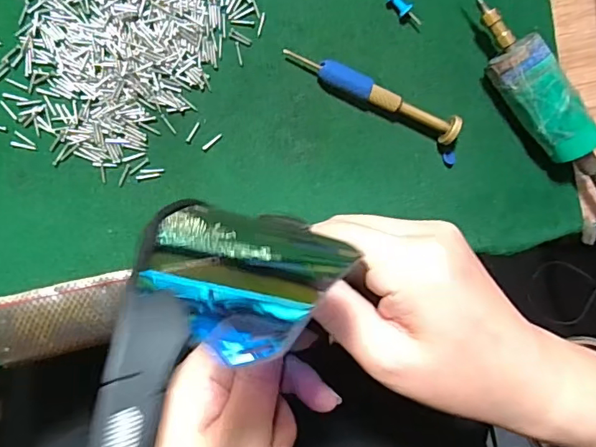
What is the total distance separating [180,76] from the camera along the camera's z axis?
0.24 metres

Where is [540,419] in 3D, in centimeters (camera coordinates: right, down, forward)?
(8.9, 7.2, 19.9)

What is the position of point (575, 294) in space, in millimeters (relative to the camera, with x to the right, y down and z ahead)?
(610, 152, 1171)

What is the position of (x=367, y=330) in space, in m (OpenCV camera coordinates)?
(0.025, 0.040, 0.193)

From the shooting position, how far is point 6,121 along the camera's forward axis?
0.23 meters

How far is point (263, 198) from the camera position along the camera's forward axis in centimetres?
25.6

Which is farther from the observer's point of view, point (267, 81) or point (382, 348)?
point (267, 81)

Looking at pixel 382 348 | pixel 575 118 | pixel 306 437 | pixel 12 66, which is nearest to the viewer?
pixel 382 348

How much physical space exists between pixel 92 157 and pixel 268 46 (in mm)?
107

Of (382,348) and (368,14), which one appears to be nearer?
(382,348)

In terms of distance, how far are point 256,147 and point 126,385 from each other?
0.570 feet

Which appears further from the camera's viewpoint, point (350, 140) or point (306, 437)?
point (306, 437)

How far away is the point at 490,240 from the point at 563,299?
1.03 m

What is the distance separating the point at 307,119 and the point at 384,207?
6.3cm

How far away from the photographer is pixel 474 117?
10.75 inches

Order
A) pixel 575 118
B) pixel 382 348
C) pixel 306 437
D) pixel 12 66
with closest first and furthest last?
pixel 382 348, pixel 12 66, pixel 575 118, pixel 306 437

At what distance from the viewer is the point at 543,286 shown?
1104 millimetres

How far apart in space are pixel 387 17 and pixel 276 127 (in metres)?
0.08

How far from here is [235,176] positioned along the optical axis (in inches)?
9.92

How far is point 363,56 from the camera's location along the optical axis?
260 millimetres

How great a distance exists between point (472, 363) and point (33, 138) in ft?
0.72

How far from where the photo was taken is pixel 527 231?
0.29 metres

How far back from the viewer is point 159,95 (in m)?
0.24
